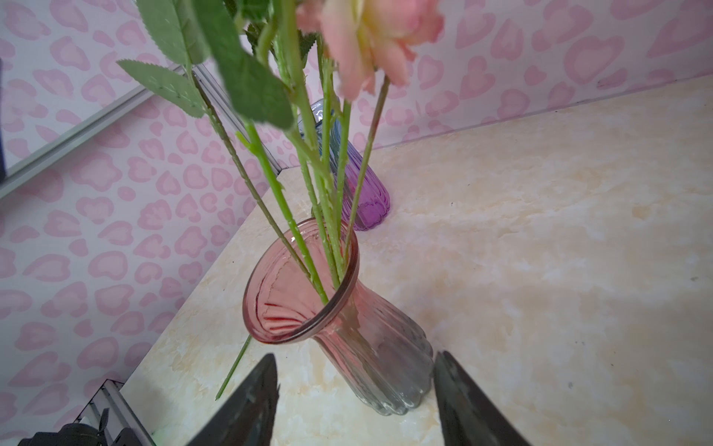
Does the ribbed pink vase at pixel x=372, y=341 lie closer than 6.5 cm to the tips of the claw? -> No
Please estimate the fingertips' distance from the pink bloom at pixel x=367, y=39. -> 4 in
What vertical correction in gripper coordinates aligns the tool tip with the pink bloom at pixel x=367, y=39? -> 4 in up
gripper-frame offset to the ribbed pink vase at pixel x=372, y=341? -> 1 in right, 4 in down, 4 in forward
